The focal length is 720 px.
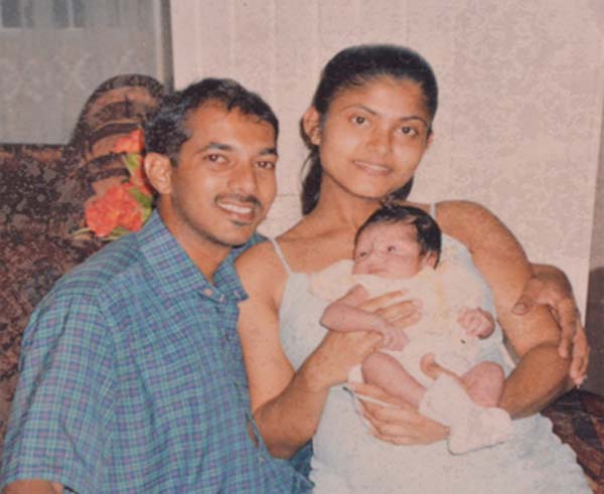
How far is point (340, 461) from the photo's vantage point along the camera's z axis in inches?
44.1

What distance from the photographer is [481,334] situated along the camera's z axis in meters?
1.08

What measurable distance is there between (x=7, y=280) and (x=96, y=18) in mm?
2048

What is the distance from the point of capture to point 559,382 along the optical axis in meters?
1.17

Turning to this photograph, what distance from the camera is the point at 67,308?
95 cm

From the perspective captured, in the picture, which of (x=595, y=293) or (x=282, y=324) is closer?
(x=282, y=324)

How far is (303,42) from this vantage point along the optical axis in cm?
160

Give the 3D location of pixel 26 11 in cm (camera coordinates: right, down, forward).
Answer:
(-121, -103, 314)

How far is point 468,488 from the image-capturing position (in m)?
1.07

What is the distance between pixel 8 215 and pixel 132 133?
433 millimetres

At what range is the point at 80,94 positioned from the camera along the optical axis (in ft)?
11.1

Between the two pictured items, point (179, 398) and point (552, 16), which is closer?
point (179, 398)

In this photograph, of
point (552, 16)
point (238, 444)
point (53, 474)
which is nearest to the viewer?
point (53, 474)

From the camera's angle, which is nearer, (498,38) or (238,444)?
(238,444)

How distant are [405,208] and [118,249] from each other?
446mm

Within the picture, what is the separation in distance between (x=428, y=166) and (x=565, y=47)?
39 centimetres

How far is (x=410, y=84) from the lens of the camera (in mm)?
1155

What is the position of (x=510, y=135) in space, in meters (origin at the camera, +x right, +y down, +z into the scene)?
(0.47, -0.25, 1.63)

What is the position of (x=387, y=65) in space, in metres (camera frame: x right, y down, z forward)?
(0.14, -0.29, 1.16)

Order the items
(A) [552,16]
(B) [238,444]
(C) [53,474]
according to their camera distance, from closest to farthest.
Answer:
(C) [53,474] → (B) [238,444] → (A) [552,16]

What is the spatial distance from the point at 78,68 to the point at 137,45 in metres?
0.31

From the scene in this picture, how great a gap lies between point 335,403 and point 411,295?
0.73 ft

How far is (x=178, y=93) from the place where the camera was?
1131mm
